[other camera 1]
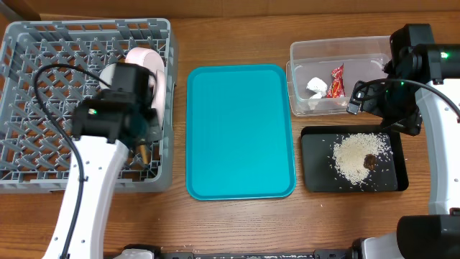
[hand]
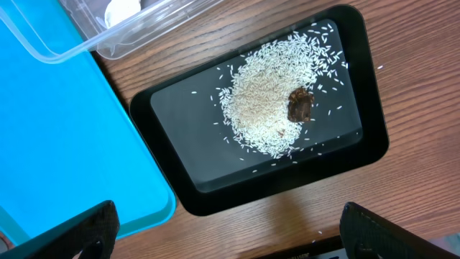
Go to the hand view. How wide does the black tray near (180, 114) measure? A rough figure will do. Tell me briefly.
Close to 0.20 meters.
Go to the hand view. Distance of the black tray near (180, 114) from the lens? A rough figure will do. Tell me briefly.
Looks like 0.31 meters.
